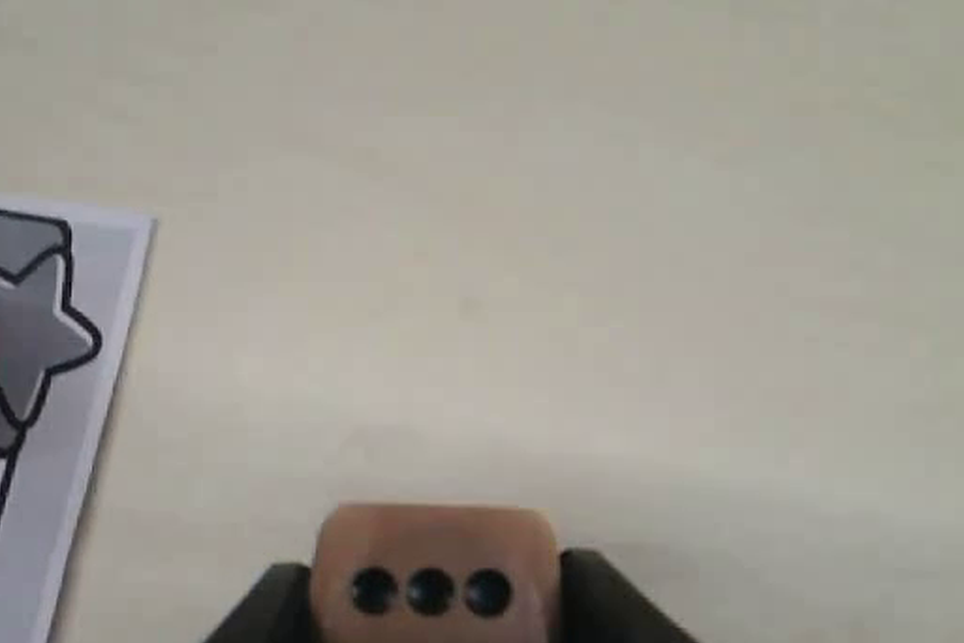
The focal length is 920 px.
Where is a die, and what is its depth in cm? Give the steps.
Position in the image: (433, 598)
Edge pixels: (316, 633), (557, 633)
Size in pixels = 557 - 316 = 241 px
Actual size: about 2.7 cm
Depth = focal length * actual size / size in pixels = 920 * 2.7 / 241 = 10.3 cm
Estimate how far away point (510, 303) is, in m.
0.190
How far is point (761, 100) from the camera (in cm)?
18.7
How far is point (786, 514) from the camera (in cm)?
17.5
